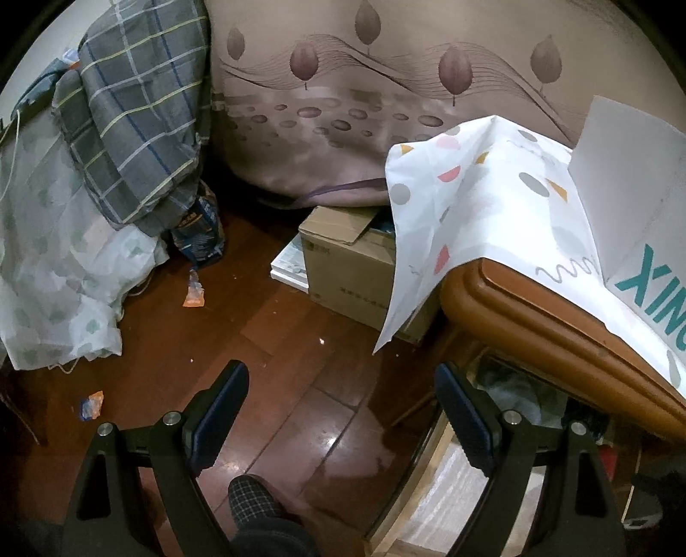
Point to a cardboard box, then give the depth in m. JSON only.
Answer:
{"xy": [347, 265], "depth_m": 0.504}

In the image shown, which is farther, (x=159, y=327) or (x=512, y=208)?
(x=159, y=327)

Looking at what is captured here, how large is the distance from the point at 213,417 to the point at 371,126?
506 millimetres

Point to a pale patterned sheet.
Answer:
(55, 265)

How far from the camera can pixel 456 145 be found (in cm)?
32.3

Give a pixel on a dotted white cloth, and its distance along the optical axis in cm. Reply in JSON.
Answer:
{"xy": [484, 192], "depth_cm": 15.5}

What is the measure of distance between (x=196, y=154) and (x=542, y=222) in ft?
2.419

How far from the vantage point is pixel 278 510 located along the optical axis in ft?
1.166

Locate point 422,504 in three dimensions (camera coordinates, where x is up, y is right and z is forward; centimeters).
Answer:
(-23.1, 8.7, 20.9)

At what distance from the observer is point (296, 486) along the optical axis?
0.421 m

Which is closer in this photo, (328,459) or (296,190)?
(328,459)

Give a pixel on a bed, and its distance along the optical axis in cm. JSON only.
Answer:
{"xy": [385, 106], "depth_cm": 38.0}

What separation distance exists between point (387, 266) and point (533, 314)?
36.1cm

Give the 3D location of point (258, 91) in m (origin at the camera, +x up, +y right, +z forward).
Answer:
(0.427, -0.180, 0.423)

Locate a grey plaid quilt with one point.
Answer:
(136,129)

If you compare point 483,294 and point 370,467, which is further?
point 370,467

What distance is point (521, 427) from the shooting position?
61 millimetres

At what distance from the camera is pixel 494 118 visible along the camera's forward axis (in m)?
0.288

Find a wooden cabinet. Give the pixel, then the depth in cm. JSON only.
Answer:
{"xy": [536, 326], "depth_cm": 10.0}

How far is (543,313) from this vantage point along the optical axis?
99 millimetres

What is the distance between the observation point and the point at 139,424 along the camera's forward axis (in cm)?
45.4

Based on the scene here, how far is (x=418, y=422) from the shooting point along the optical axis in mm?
502

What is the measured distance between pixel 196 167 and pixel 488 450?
2.432ft
